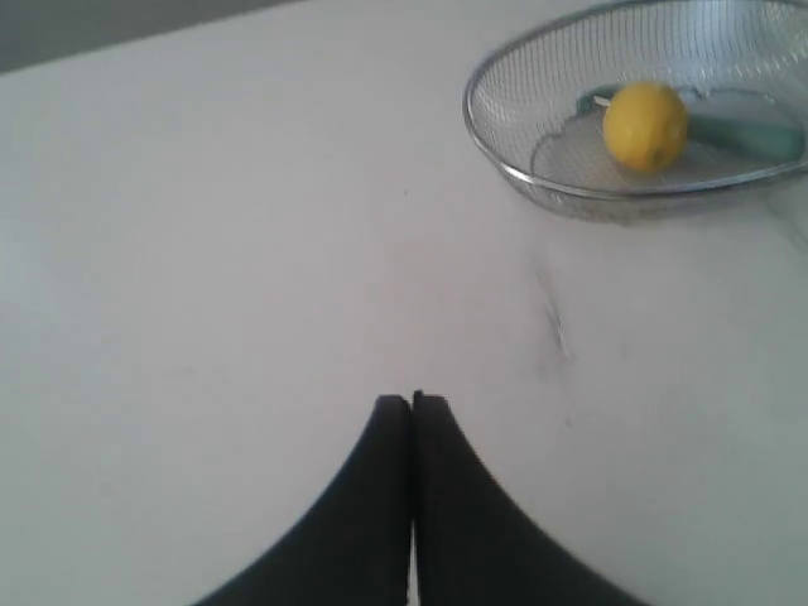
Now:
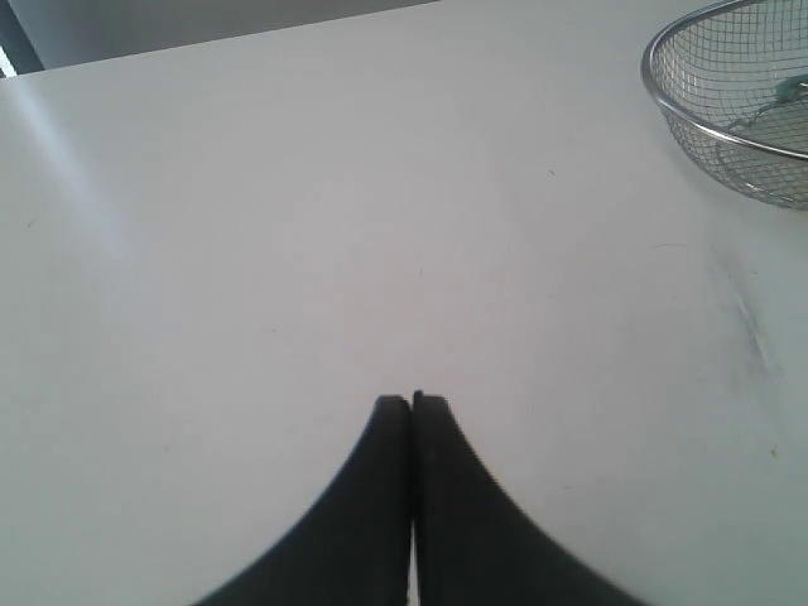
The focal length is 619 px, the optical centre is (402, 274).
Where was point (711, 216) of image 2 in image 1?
[528, 227]
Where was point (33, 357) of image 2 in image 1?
out of view
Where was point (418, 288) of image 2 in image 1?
[302, 322]
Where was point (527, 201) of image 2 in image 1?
[385, 227]
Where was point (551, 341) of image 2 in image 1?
[411, 356]
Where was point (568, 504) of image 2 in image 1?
hidden
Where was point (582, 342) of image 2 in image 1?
[435, 353]
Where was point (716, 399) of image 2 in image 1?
[530, 387]
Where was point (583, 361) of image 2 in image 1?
[436, 370]
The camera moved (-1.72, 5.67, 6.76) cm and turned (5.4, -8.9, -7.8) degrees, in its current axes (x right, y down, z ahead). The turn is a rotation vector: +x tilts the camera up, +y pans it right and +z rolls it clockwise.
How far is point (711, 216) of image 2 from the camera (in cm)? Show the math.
Same point in image 1: (528, 227)
Lens distortion: small
Corrected for the turn = (528, 227) rotated by (-5.4, 8.9, 7.8) degrees = (633, 310)
Shift in y = 310 − 216 = 94 px
Pixels from centre = 310 − 274 = 36 px
Depth = (focal length × move down − pixels from centre × move ahead) / shift = (619 × 5.67 − 36 × 6.76) / 94 = (3509.73 − 243.36) / 94 = 3266.37 / 94 = 34.7 cm
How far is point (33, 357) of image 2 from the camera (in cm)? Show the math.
Same point in image 1: out of view, so can't triangulate
Estimated depth ≈ 33.3 cm
